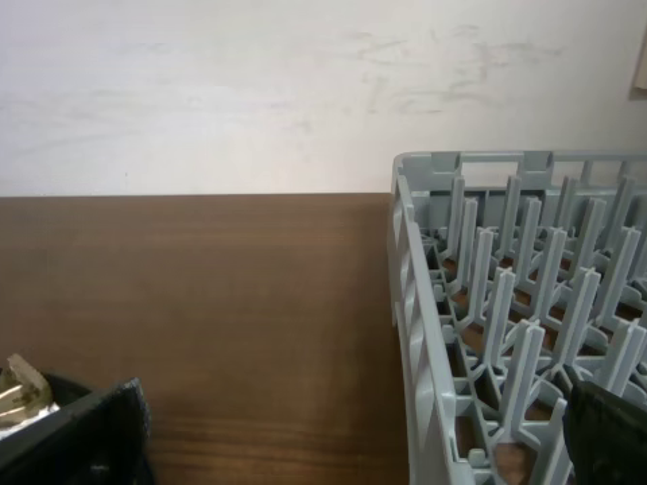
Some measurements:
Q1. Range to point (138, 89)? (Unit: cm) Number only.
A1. 58.3

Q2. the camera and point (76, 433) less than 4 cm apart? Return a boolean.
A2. false

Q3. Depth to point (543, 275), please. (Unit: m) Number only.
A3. 0.332

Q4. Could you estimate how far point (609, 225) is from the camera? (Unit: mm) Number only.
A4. 415

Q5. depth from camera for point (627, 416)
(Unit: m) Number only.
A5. 0.071

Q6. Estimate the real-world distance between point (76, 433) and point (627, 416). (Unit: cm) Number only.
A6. 9.4

